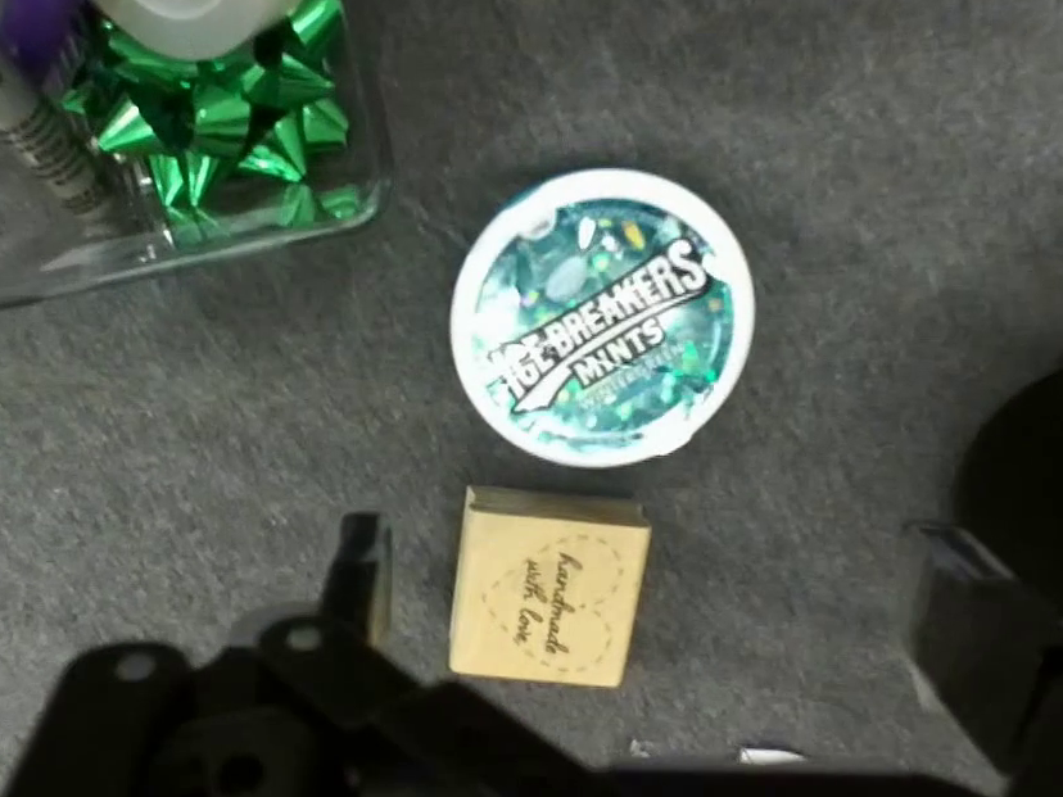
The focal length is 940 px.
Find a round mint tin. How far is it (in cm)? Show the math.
Position in the image: (606, 303)
Endpoints: (451, 318), (752, 318)
Size in pixels = 752 − 451 = 301 px
Physical size ≈ 7.7 cm
Distance from the camera = focal length × physical size / size in pixels = 940 × 7.7 / 301 = 24.0 cm
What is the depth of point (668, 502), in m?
0.280
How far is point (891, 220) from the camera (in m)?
0.250
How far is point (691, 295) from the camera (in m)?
0.238
